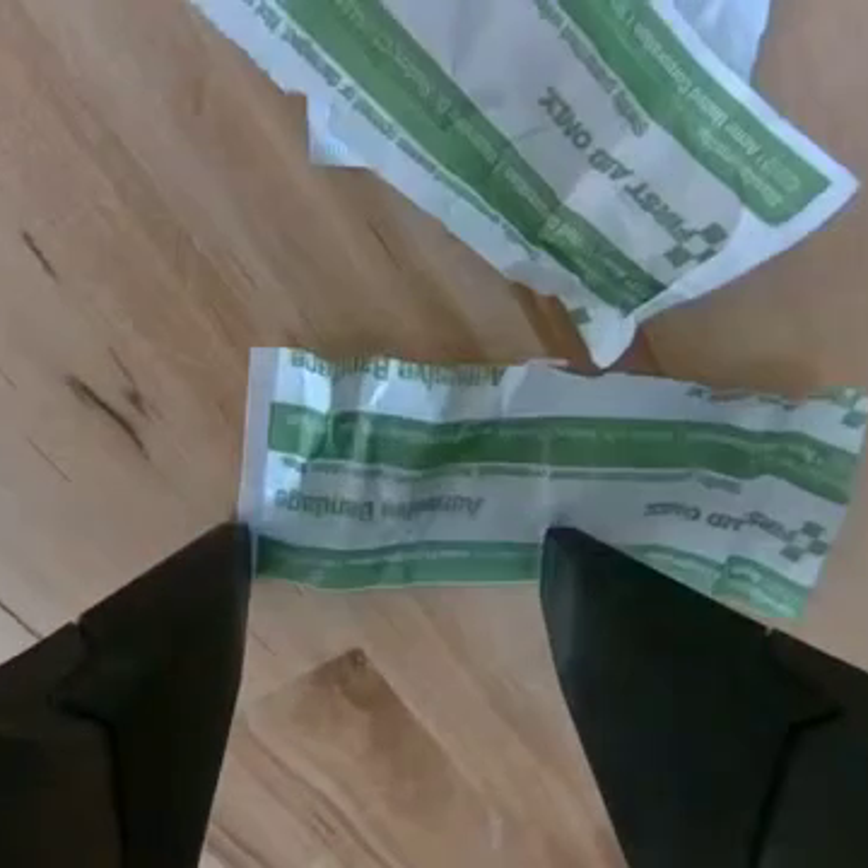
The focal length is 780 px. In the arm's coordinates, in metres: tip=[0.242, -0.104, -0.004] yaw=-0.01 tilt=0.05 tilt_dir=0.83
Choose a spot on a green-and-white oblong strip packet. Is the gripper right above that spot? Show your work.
Green-and-white oblong strip packet: at (555, 478)
Where the gripper would land: (401, 565)
Gap right in the picture ≈ 0.021 m
Gap up in the picture ≈ 0.013 m
Picture right, in the arm's axes = (cos(yaw), sin(yaw)) = (cos(-0.01), sin(-0.01)) = (1.000, -0.010)
Picture up, in the arm's axes = (-sin(yaw), cos(yaw)) = (0.010, 1.000)
Move = gap right × picture right + gap up × picture up = 0.021 × (1.000, -0.010) + 0.013 × (0.010, 1.000) = (0.021, 0.013) m
Goal = tip + move = (0.242, -0.104) + (0.021, 0.013) = (0.263, -0.091) m
Length of the move = √(0.021² + 0.013²) = 0.025 m
Lined up (within 0.02 m)? 0.025 ≥ 0.02, so no
